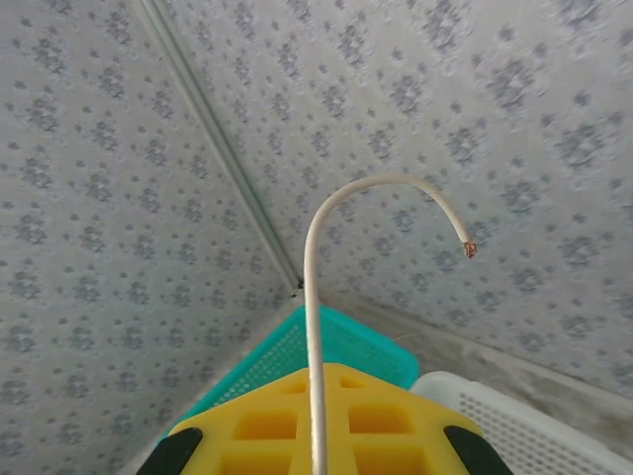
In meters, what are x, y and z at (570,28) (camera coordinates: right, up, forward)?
(0.203, 0.169, 0.308)

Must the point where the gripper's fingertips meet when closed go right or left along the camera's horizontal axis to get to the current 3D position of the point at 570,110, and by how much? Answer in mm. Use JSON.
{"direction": "right", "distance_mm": 226}

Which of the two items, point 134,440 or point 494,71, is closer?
point 494,71

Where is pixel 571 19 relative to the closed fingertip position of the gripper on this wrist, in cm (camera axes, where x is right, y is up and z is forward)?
(20.0, 20.9, 21.1)

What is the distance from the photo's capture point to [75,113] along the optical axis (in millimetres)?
599

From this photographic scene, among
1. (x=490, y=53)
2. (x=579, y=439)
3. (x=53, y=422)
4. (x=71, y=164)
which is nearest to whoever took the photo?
(x=490, y=53)

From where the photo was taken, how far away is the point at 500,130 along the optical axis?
398 millimetres

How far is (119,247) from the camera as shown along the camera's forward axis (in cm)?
67.6

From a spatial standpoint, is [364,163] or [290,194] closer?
[364,163]

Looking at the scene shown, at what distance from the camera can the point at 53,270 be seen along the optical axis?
61.3 centimetres

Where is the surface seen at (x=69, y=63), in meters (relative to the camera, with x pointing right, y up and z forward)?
(-0.378, 0.266, 0.583)

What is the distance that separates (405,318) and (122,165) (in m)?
0.581

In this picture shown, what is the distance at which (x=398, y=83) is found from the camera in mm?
443

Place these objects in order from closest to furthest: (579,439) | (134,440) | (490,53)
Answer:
(490,53)
(579,439)
(134,440)

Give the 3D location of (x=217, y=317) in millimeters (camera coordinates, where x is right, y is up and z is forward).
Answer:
(-220, -173, 842)

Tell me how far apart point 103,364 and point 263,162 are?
47.2 centimetres

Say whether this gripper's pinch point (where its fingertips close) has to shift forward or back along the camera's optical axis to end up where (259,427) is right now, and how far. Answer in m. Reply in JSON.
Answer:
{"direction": "back", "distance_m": 0.021}

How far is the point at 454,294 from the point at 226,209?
0.479 meters

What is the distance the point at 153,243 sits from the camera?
2.358 feet

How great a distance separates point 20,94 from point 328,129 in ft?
1.463

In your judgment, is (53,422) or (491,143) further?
(53,422)

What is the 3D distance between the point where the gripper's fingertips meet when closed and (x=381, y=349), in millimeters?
509

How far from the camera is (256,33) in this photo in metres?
0.540

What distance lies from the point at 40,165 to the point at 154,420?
528 millimetres

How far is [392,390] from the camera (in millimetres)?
77

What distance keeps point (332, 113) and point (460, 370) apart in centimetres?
44.4

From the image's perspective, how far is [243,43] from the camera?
1.869 feet
